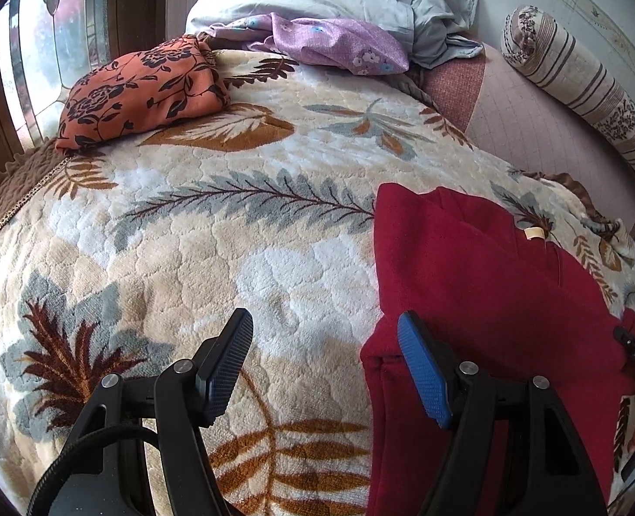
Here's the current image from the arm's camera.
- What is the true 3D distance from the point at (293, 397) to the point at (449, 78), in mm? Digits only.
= 528
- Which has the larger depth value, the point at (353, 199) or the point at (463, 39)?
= point at (463, 39)
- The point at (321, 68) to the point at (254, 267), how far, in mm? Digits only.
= 364
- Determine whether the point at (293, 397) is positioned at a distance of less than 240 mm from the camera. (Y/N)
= Y
